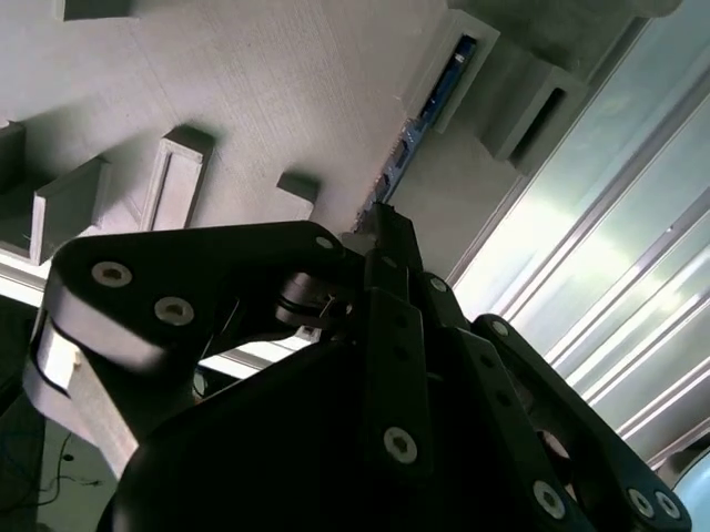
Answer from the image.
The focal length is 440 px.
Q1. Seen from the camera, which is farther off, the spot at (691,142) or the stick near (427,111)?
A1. The spot at (691,142).

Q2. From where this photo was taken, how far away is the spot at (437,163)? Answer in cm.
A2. 18.2 cm.

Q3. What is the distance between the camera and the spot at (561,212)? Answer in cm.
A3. 19.7 cm.

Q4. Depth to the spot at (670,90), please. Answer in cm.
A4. 16.8 cm.

